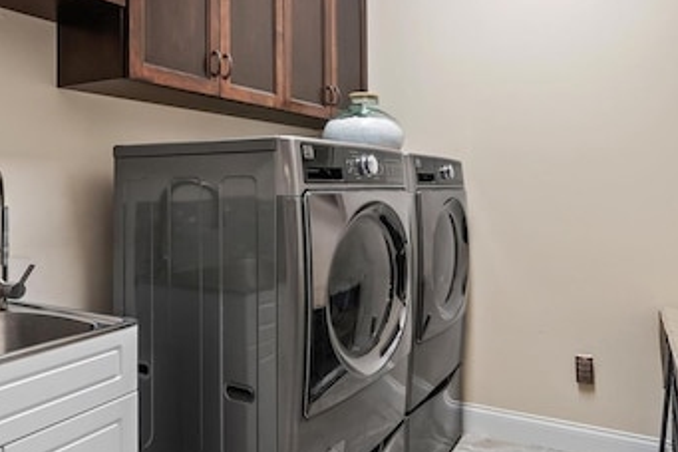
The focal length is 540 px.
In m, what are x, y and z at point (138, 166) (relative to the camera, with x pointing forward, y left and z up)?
(1.64, 0.59, 0.18)

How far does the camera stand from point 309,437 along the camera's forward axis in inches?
56.5

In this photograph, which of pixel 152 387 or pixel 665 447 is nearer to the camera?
pixel 152 387

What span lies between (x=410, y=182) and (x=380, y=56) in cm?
111

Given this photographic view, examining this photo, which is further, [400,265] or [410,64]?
[410,64]

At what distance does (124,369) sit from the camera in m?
1.32

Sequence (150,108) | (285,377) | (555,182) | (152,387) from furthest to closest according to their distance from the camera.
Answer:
(555,182), (150,108), (152,387), (285,377)

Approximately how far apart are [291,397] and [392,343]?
558 mm

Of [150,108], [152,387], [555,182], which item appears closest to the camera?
[152,387]

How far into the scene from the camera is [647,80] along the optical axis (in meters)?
2.18

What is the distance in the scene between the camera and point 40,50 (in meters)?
1.66

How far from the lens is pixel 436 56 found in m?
2.64

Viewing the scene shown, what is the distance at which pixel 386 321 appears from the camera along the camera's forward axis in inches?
72.0

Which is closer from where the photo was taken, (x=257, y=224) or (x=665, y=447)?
(x=257, y=224)

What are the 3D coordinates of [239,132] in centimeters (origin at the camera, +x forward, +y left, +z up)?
(248, 45, 44)

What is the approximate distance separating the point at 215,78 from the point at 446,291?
128cm

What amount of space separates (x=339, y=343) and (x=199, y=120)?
122cm

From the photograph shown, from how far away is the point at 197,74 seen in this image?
1.76 m

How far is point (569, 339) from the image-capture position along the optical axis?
2421mm

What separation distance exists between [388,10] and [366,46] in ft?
0.71

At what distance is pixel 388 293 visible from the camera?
1835 millimetres

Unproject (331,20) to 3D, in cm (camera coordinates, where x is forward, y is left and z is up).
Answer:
(245, 3, 96)

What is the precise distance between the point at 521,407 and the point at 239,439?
5.26 feet
